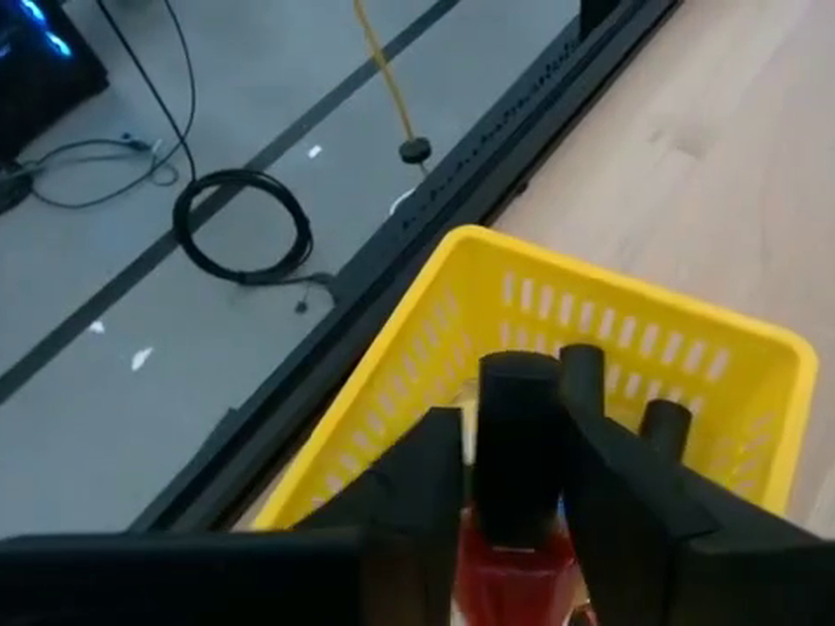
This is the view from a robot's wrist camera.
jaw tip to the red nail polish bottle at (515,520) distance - 2 cm.
